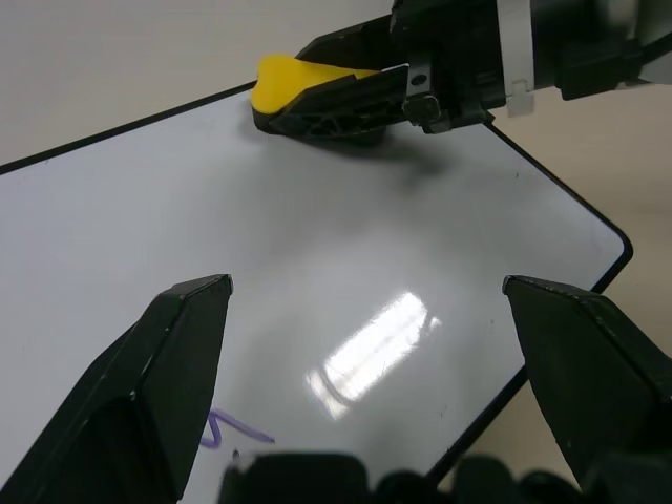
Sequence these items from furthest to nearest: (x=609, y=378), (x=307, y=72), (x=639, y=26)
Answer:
1. (x=307, y=72)
2. (x=639, y=26)
3. (x=609, y=378)

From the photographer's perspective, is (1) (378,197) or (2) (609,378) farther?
(1) (378,197)

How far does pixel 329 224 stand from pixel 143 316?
0.123 metres

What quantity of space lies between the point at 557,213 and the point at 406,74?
112 mm

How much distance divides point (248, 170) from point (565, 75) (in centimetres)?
13.8

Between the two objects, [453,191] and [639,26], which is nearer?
[639,26]

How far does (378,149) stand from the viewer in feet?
0.718

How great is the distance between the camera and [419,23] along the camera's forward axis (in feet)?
0.516

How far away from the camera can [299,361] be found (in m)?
0.150

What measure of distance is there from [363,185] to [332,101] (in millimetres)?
43

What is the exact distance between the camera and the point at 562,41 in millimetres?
150

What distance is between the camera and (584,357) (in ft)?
0.238

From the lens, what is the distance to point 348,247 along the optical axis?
182 millimetres

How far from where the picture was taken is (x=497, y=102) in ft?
0.559

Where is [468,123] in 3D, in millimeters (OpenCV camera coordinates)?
(58, -58, 180)

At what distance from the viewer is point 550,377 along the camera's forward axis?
83mm

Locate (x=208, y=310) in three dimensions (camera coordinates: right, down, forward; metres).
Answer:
(-0.026, 0.011, 0.087)

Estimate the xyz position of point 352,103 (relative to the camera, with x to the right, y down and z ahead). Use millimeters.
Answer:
(8, -67, 183)

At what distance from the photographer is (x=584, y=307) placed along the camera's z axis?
7.4cm

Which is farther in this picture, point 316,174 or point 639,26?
point 316,174

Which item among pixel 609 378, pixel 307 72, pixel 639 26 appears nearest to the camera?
pixel 609 378

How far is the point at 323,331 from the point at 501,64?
0.406 ft

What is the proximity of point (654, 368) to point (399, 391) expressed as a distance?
0.100 metres
